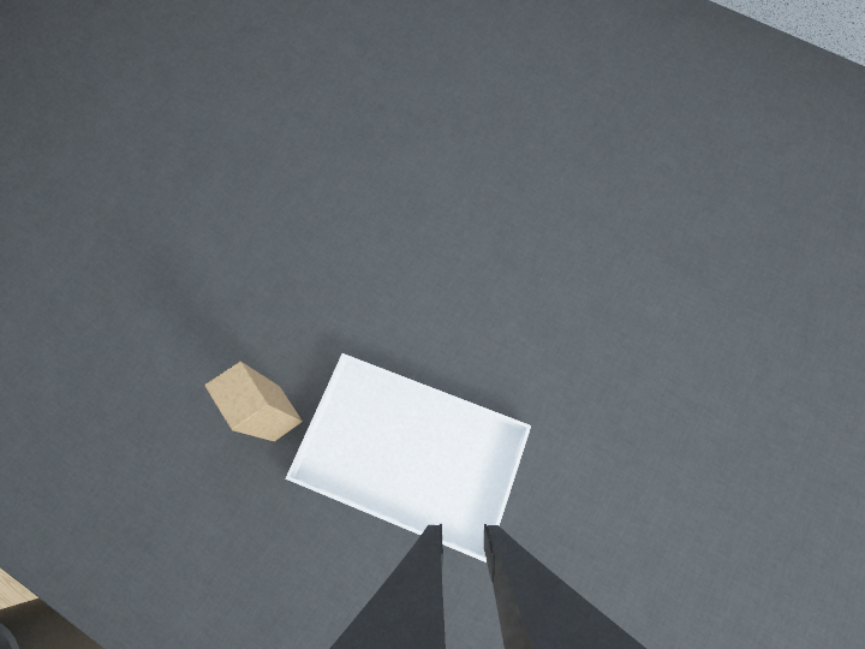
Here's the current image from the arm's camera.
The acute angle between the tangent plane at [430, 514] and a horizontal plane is 0 deg.
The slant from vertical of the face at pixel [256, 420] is 1 deg.
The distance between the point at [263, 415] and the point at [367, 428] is 0.117 m.
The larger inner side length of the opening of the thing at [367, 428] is 0.188 m.
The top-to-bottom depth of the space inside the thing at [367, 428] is 0.019 m.
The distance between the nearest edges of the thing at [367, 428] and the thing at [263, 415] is 0.013 m.
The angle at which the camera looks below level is 73 deg.
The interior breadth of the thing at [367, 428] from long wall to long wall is 0.120 m.
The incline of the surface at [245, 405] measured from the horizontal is 0 deg.
